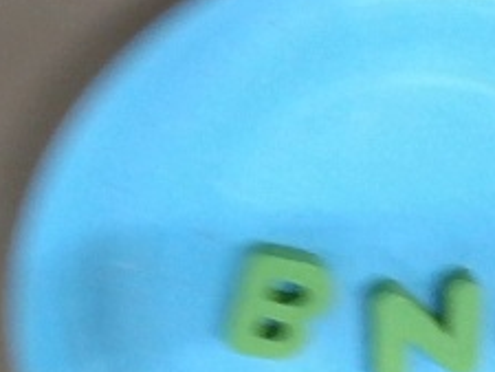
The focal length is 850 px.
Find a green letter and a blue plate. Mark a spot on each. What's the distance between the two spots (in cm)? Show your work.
Green letter: at (284, 285), depth ≈ 22.9 cm
Blue plate: at (416, 238), depth ≈ 22.7 cm
Gap in the image plane ≈ 3.7 cm
Depth gap = 22.9 - 22.7 = 0.2 cm
Straight-line distance = sqrt(gap in the image plane^2 + depth gap^2) = sqrt(3.7^2 + 0.2^2) = 3.7 cm
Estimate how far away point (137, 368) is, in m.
0.236
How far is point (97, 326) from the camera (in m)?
0.226
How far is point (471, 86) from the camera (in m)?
0.210
